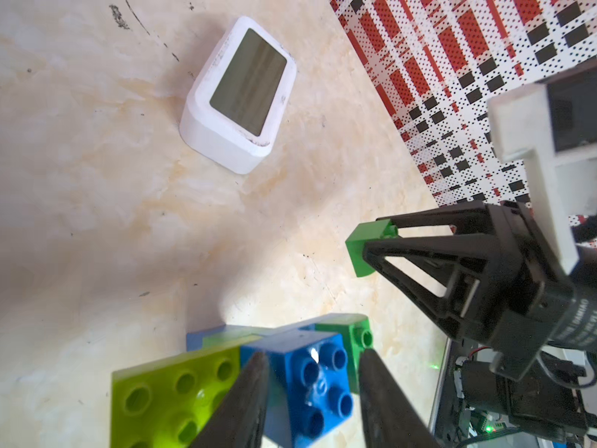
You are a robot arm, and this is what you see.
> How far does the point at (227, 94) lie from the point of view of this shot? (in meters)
0.216 m
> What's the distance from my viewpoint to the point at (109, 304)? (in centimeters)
17.5 cm
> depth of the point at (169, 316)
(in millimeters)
193 mm
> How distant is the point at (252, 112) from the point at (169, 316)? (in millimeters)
169 mm
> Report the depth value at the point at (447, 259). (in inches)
5.7 in
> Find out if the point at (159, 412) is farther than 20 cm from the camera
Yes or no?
no
